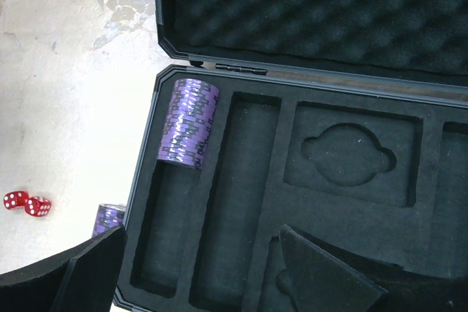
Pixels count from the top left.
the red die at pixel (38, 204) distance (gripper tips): 23.1cm
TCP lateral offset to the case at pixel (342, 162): right by 11.4cm
